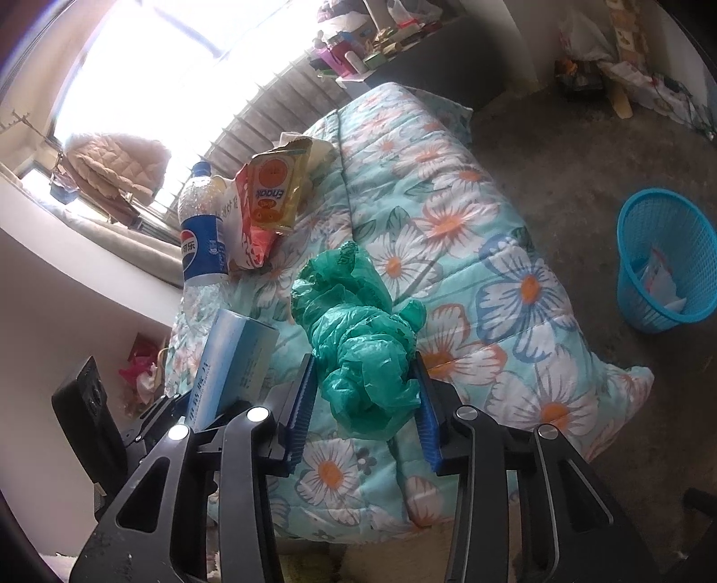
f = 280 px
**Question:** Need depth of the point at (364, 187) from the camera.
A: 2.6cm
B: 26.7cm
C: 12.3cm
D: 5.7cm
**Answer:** B

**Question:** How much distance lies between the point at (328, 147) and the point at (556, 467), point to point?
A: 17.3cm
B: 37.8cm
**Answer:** B

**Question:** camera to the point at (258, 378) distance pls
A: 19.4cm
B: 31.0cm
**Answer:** A

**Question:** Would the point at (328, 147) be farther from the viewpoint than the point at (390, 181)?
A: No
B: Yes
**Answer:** B

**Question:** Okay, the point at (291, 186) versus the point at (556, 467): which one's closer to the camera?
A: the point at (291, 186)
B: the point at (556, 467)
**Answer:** B

